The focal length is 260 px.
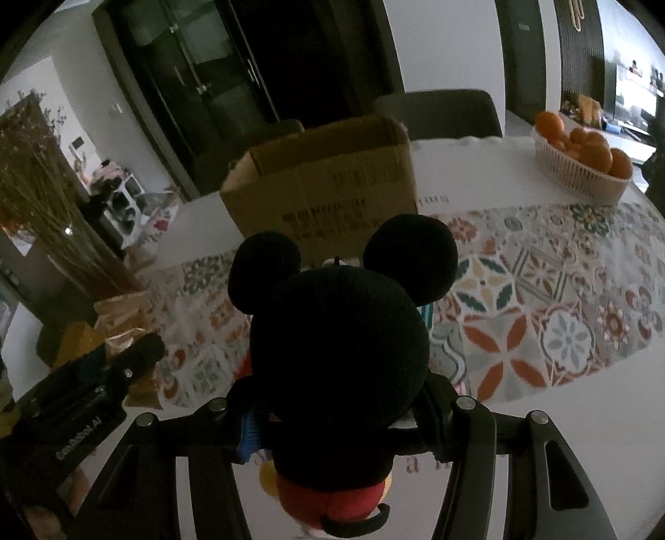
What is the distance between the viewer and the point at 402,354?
2.90 inches

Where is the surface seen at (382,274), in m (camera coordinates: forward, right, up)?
(0.089, 0.017, -0.002)

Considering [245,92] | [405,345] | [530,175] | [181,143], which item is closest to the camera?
[405,345]

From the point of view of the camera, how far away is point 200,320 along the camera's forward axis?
15.13 inches

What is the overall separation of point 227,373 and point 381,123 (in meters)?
0.418

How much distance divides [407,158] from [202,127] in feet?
5.552

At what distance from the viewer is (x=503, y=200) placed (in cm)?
37.5

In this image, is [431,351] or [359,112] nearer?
[431,351]

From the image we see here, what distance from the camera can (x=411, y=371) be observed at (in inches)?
2.92

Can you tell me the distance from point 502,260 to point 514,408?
0.634ft

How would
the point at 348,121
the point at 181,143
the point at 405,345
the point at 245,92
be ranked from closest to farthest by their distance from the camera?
the point at 405,345 → the point at 348,121 → the point at 245,92 → the point at 181,143

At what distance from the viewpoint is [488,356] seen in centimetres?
23.3

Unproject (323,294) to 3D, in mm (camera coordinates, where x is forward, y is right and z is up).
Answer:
(80, -3, -8)

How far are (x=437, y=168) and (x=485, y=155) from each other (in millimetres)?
136

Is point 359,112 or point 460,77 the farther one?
point 359,112

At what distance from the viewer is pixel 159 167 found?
1.469 meters

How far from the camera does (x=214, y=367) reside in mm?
320

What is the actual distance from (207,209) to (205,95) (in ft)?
3.873

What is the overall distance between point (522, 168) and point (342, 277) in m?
0.563

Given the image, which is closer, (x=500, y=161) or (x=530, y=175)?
(x=530, y=175)

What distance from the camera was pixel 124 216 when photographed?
4.952 feet

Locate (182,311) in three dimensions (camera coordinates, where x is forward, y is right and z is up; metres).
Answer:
(0.414, -0.268, -0.070)

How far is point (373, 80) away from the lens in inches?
48.50
